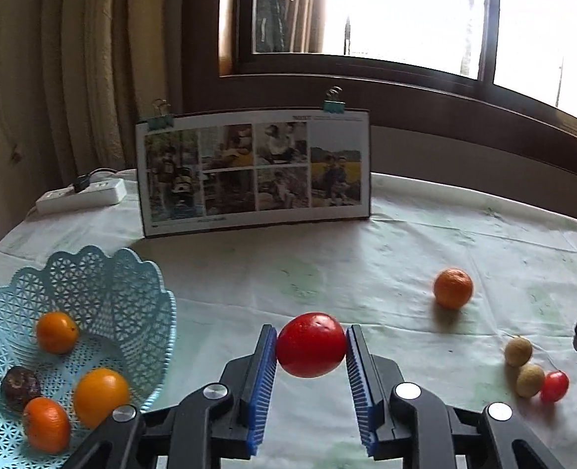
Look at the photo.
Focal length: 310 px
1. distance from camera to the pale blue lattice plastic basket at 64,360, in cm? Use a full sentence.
The pale blue lattice plastic basket at 64,360 appears at a camera distance of 19.0 cm.
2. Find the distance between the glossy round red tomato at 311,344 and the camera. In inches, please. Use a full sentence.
Seen from the camera, the glossy round red tomato at 311,344 lies at a depth of 4.2 in.
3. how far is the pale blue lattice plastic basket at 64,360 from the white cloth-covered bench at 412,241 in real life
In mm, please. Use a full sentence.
The segment joining the white cloth-covered bench at 412,241 and the pale blue lattice plastic basket at 64,360 has a length of 389 mm.
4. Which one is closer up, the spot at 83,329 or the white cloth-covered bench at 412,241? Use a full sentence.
Between the spot at 83,329 and the white cloth-covered bench at 412,241, the one that comes first in depth is the spot at 83,329.
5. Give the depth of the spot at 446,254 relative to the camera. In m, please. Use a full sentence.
The spot at 446,254 sits 0.327 m from the camera.
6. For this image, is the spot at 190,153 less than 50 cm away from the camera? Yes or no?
Yes
